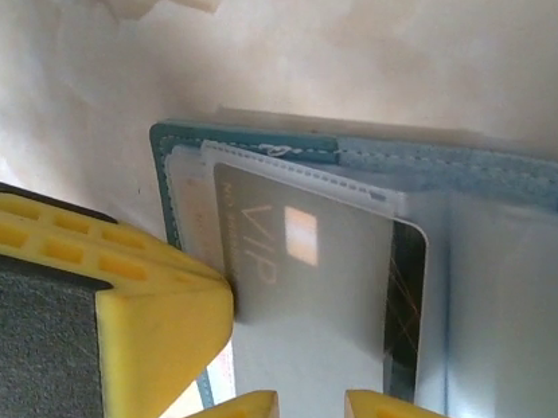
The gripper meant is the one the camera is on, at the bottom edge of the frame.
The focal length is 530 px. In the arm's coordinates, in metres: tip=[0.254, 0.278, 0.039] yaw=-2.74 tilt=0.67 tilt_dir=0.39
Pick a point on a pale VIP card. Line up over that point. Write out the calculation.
Pale VIP card: at (309, 277)
Spot straight below the gripper: (364, 364)
Error right in the image ≈ -0.014 m
Error up in the image ≈ 0.015 m
Image right, in the arm's axes = (cos(yaw), sin(yaw)) = (cos(-2.74), sin(-2.74)) = (-0.920, -0.391)
Image up, in the arm's axes = (-sin(yaw), cos(yaw)) = (0.391, -0.920)
Move = error right × image right + error up × image up = -0.014 × (-0.920, -0.391) + 0.015 × (0.391, -0.920) = (0.019, -0.008) m
Goal = tip + move = (0.254, 0.278) + (0.019, -0.008) = (0.273, 0.270) m
Length of the move = √(0.019² + (-0.008)²) = 0.021 m
Lined up before the move (within 0.02 m)? 0.021 ≥ 0.02, so no
